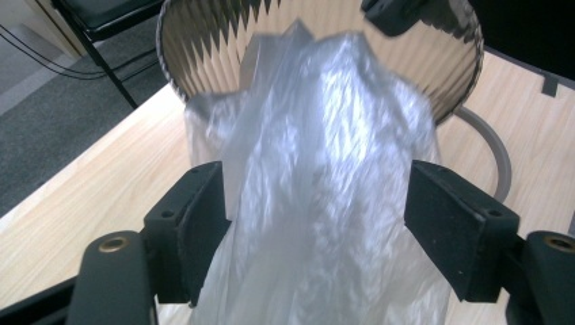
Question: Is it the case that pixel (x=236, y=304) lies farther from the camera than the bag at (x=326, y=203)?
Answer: no

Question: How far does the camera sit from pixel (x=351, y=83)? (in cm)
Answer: around 14.6cm

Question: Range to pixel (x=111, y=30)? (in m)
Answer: around 0.958m

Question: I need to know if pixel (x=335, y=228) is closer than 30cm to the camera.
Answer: yes

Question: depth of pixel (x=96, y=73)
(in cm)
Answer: around 137.2cm

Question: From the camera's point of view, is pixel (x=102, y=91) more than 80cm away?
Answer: yes

